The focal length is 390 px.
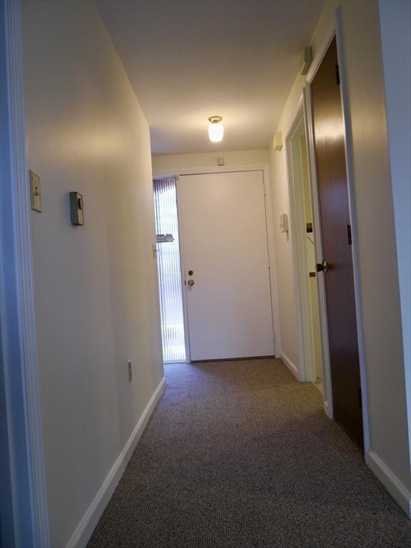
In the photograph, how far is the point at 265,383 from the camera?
321 centimetres

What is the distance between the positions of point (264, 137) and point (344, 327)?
99.3 inches

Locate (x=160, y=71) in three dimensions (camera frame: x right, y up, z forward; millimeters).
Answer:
(-289, 1310, 2516)

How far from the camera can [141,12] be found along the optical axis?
1.95 meters

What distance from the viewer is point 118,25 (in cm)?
204

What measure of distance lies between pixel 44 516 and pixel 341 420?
64.4 inches

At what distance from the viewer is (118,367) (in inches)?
74.7

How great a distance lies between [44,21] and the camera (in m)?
1.25

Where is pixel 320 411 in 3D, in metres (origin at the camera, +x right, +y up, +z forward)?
(0.73, -0.87, 2.47)

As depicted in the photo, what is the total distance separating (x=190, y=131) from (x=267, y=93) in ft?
2.86

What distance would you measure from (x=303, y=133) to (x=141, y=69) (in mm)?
1396

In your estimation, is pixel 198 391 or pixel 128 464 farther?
pixel 198 391

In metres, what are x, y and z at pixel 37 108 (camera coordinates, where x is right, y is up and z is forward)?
(-0.50, 0.49, 1.16)

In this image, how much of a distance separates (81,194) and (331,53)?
143 cm

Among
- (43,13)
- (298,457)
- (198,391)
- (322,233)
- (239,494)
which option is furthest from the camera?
(198,391)

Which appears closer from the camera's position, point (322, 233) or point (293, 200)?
point (322, 233)

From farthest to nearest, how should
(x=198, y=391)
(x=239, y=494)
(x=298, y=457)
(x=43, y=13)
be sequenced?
1. (x=198, y=391)
2. (x=298, y=457)
3. (x=239, y=494)
4. (x=43, y=13)

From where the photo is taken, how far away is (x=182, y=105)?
3021mm

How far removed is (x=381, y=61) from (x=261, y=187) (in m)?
2.88

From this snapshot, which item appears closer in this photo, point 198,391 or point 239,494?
point 239,494

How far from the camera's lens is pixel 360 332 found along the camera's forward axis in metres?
1.75

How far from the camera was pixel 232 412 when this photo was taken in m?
2.55

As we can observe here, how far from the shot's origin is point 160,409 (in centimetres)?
273
